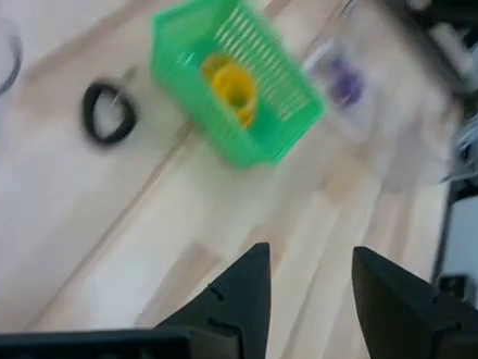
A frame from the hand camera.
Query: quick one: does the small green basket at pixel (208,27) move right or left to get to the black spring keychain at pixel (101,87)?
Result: Left.
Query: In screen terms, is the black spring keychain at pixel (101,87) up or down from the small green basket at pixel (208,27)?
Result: Down.
